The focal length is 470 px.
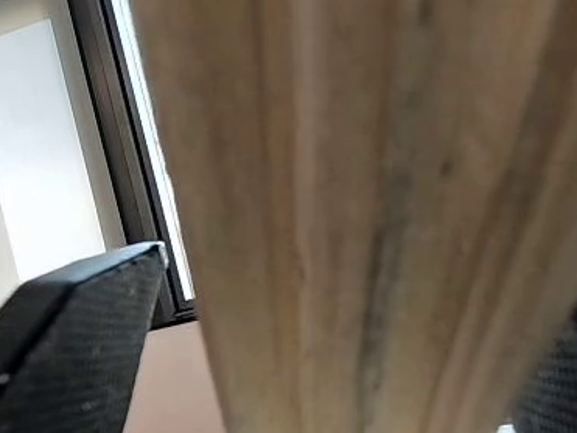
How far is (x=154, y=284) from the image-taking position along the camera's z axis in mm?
99

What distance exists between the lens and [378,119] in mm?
50

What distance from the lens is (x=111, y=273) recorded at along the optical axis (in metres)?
0.081

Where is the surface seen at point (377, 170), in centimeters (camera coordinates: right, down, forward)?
(1.0, -0.5, 5.1)

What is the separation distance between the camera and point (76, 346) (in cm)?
7.2

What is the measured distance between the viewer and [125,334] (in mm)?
87

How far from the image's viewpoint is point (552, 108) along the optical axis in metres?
0.050

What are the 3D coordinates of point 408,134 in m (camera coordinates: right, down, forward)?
(0.013, -0.009, 0.050)

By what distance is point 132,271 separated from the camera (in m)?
0.089

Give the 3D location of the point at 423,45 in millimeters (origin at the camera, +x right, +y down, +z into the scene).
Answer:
(14, -17, 47)

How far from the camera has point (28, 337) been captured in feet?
0.208

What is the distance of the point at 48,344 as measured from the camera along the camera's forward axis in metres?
0.065
